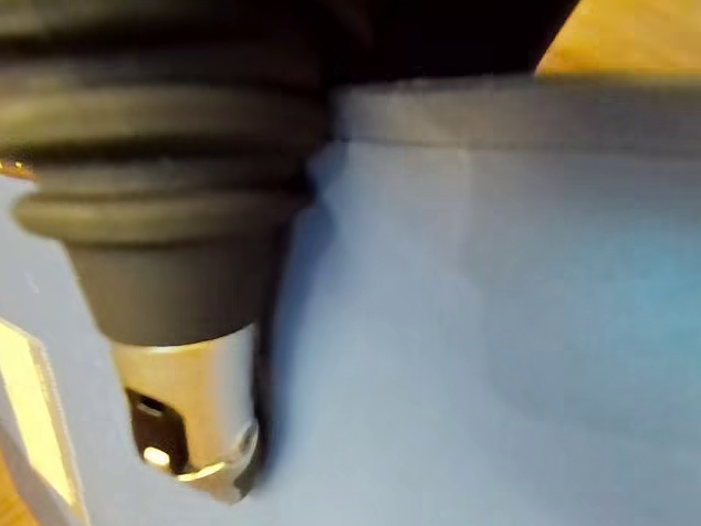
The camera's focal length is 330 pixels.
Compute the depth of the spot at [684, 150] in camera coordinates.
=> Approximately 90mm.
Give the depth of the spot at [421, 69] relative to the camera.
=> Its depth is about 95mm.
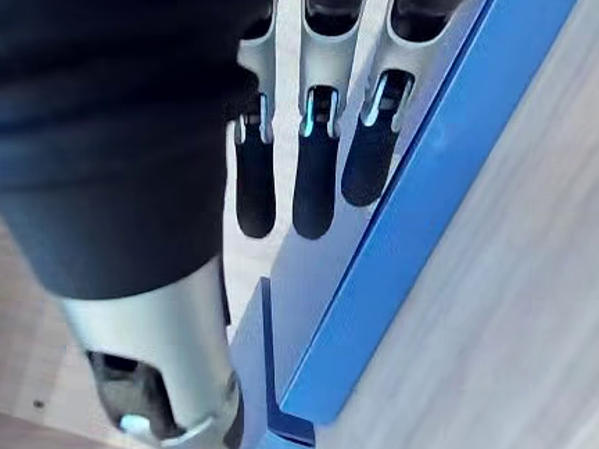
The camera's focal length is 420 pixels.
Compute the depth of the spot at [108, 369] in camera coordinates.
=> Approximately 74mm.
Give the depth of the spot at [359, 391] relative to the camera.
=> Its depth is about 292mm.
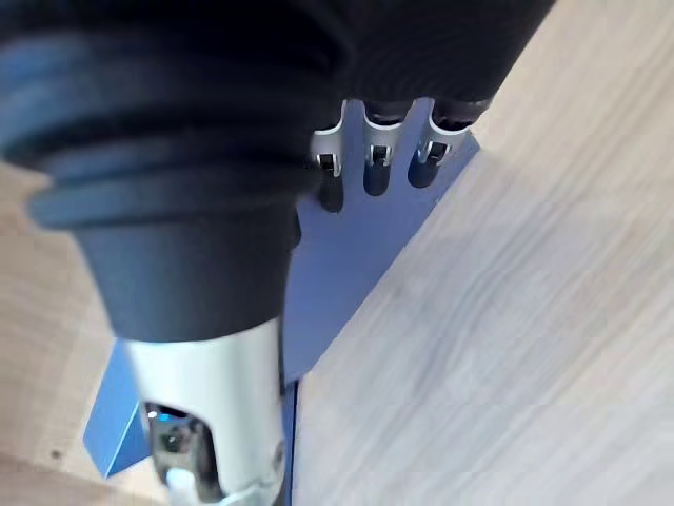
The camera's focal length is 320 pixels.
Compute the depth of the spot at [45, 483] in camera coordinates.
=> Approximately 428mm.
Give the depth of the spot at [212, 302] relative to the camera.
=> Its depth is about 56mm.
